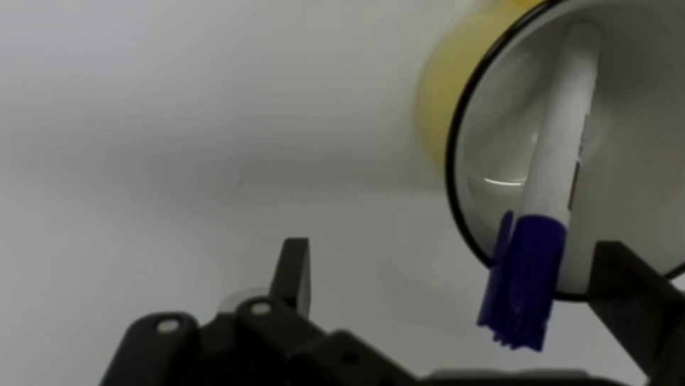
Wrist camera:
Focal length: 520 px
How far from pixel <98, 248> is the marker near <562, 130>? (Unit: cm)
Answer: 20.9
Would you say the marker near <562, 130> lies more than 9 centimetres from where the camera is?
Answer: Yes.
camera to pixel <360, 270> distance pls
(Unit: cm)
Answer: 25.6
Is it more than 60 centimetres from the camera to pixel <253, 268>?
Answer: No.
